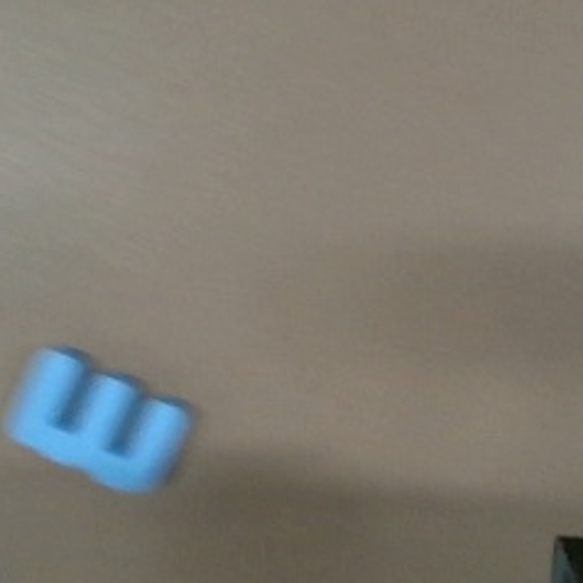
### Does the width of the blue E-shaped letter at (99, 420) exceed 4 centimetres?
no

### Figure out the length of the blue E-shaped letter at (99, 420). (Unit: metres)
0.042 metres

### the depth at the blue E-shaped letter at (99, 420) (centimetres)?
22.6 centimetres

